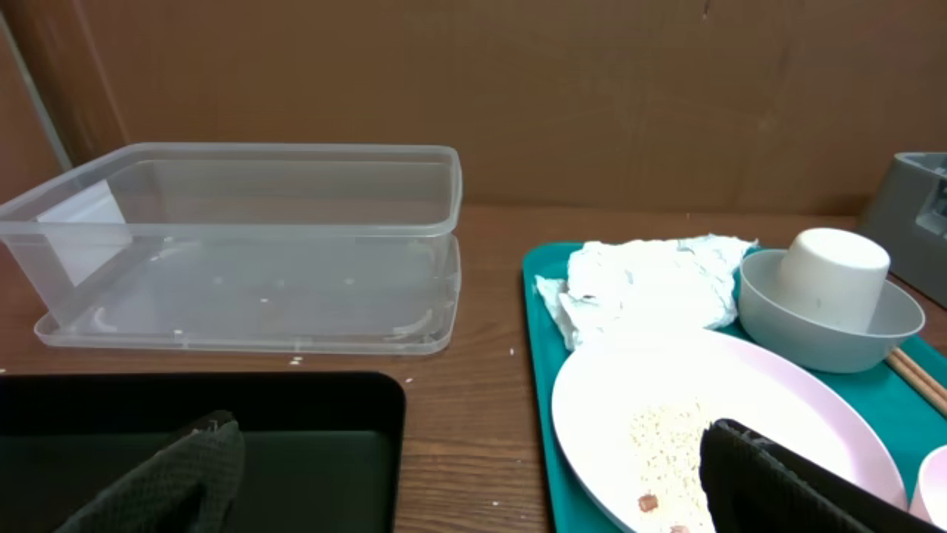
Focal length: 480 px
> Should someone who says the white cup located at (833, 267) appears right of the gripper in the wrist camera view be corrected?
no
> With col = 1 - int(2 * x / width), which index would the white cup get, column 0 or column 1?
column 0
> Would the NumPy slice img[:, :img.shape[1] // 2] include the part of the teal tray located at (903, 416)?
no
